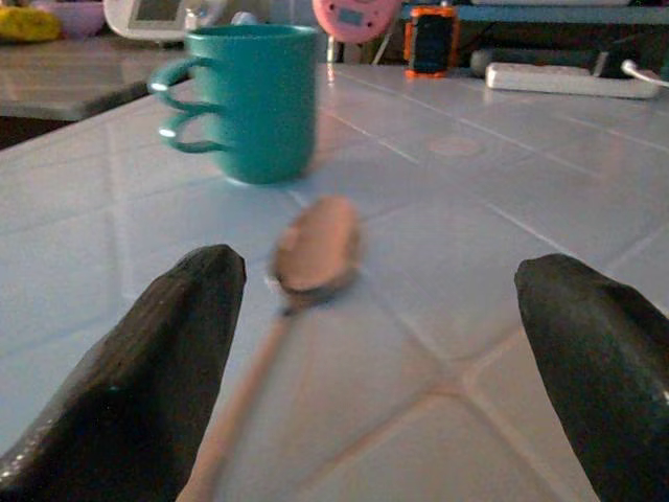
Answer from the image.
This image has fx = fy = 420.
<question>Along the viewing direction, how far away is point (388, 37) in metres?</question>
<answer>0.634</answer>
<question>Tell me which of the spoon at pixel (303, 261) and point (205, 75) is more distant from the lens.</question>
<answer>point (205, 75)</answer>
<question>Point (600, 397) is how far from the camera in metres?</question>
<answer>0.069</answer>
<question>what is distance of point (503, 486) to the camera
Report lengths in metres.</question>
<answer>0.114</answer>
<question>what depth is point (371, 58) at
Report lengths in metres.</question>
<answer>0.674</answer>
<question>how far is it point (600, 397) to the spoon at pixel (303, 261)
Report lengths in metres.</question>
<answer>0.131</answer>
